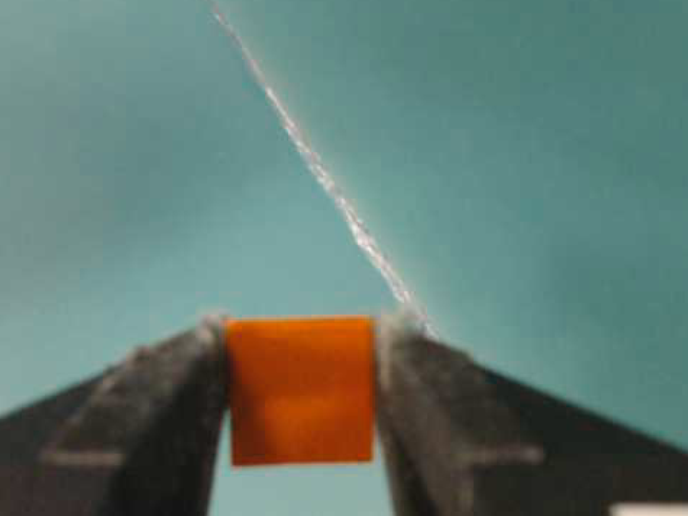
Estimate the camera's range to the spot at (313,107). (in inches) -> 13 in
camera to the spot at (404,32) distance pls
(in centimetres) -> 32 cm
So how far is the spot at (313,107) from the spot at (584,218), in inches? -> 4 in
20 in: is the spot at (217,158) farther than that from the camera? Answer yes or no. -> no
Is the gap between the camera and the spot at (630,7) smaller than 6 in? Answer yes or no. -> no
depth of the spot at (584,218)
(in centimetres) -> 31 cm
